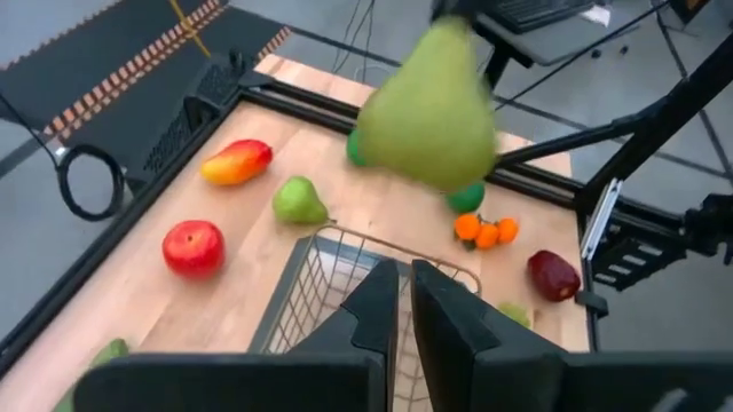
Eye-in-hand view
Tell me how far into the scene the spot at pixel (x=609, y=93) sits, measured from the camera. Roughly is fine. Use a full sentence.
The camera depth at the spot at pixel (x=609, y=93) is 2.7 metres.

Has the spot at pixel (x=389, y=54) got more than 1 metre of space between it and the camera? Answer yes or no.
yes

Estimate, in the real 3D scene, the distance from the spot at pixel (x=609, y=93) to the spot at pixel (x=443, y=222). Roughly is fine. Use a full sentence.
The segment joining the spot at pixel (x=609, y=93) and the spot at pixel (x=443, y=222) has a length of 2.8 metres.

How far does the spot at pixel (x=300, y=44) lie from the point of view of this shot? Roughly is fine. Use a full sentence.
The range from the camera to the spot at pixel (x=300, y=44) is 2.3 metres.

